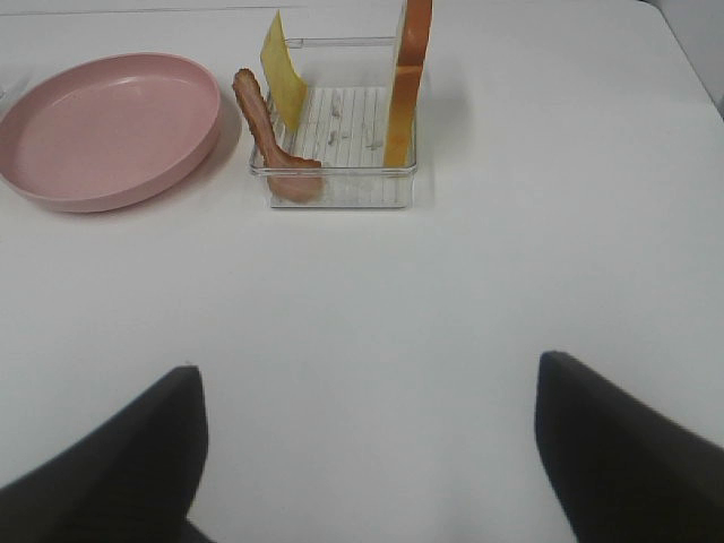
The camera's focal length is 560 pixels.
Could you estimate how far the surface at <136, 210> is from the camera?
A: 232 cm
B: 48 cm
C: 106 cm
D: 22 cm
B
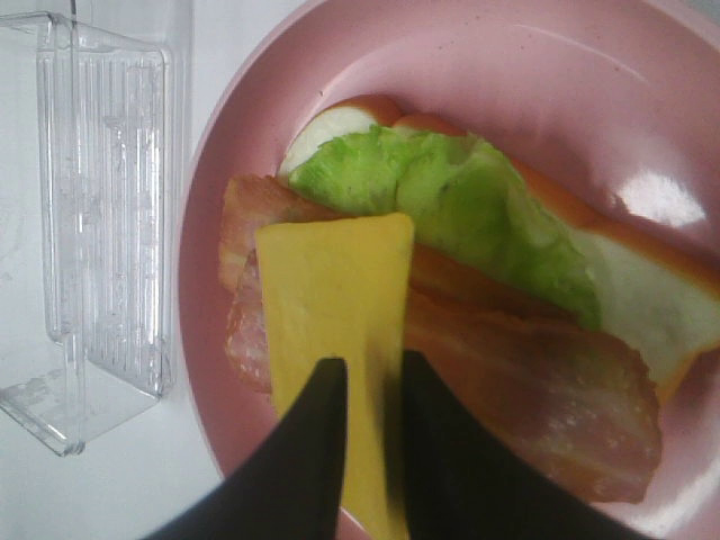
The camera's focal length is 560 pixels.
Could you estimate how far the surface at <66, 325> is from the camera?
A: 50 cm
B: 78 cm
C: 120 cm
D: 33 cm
D
